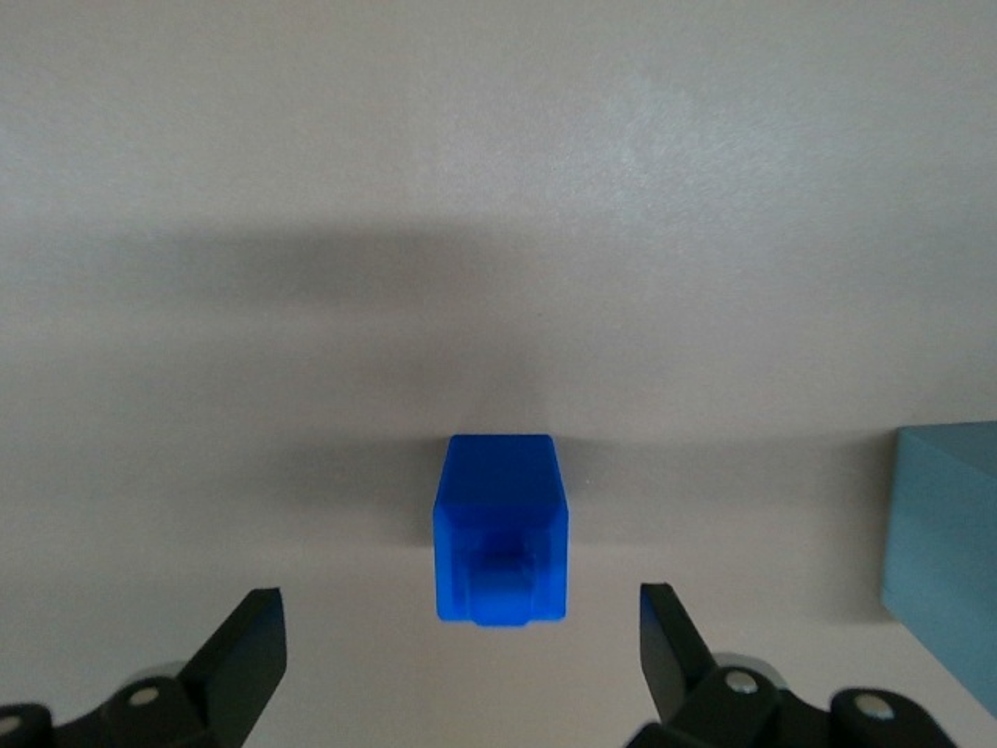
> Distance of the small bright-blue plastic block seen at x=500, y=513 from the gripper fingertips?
About 5 centimetres
